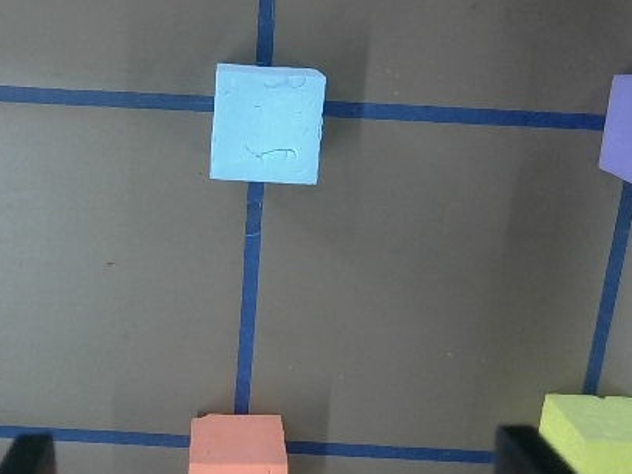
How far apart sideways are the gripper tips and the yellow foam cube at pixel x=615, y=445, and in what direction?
Approximately 0.23 m to the right.

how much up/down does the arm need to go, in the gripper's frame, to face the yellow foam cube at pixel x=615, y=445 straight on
Nudge it 0.13 m down.

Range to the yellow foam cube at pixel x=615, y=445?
About 0.43 m from the camera.

